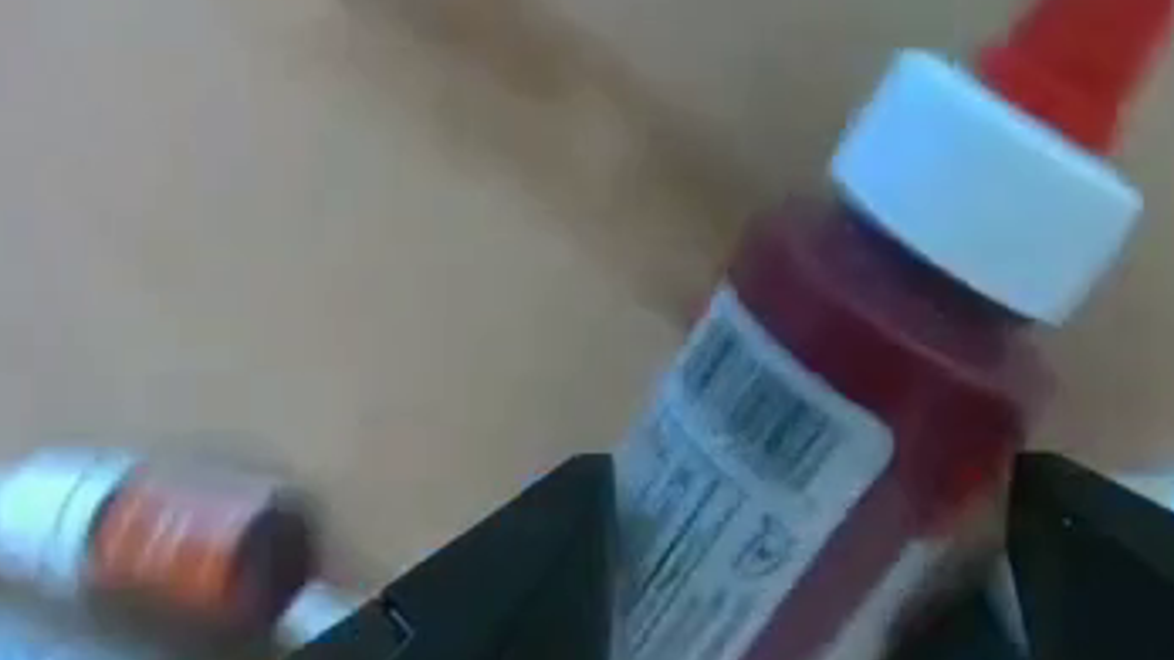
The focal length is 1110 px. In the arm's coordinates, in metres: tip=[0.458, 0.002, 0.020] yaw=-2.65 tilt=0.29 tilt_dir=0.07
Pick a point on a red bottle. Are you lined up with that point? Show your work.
Red bottle: at (820, 455)
Where the gripper would land: (841, 518)
Gap right in the picture: about 0.001 m
Gap up in the picture: about 0.014 m
Picture right, in the arm's axes = (cos(yaw), sin(yaw)) = (cos(-2.65), sin(-2.65)) = (-0.882, -0.472)
Picture up, in the arm's axes = (-sin(yaw), cos(yaw)) = (0.472, -0.882)
Move = gap right * picture right + gap up * picture up = 0.001 * (-0.882, -0.472) + 0.014 * (0.472, -0.882) = (0.006, -0.013) m
New position = tip + move = (0.458, 0.002) + (0.006, -0.013) = (0.464, -0.011) m
Length of the move = sqrt(0.006^2 + (-0.013)^2) = 0.014 m
Lined up (within 0.02 m)? 0.014 < 0.02, so yes
